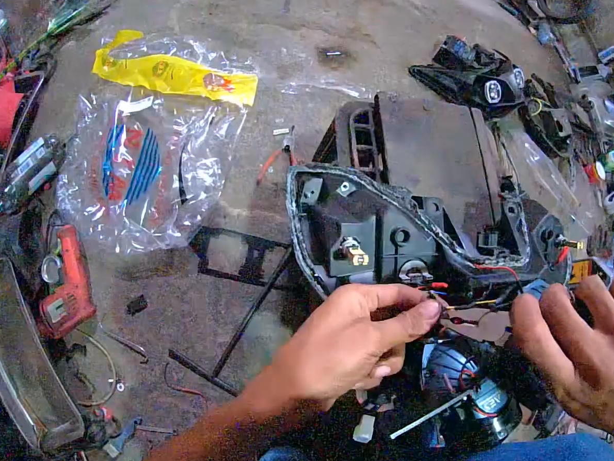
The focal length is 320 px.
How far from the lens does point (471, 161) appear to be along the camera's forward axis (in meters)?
0.396

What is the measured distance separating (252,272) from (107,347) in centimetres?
33.9

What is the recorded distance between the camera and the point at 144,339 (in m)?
0.529

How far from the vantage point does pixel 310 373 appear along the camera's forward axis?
183 mm

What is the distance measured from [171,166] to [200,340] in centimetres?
32.9

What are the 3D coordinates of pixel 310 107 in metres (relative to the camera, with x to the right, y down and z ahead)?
(-0.001, -0.281, 0.696)

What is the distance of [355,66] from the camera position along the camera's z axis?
75.5 cm

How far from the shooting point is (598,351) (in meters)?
0.103

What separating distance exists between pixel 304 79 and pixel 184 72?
11.35 inches

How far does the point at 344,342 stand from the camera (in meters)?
0.190

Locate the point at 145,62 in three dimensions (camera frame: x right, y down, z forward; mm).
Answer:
(-382, -371, 578)

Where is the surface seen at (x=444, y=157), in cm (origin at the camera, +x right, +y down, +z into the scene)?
(18.1, -10.1, 39.0)

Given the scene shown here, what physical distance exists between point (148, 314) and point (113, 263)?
0.391 ft

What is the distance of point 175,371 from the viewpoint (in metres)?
0.526

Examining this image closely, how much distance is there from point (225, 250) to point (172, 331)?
186 millimetres

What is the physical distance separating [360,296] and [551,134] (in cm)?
94.2

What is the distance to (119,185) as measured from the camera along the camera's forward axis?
1.782ft

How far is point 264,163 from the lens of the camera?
648 mm
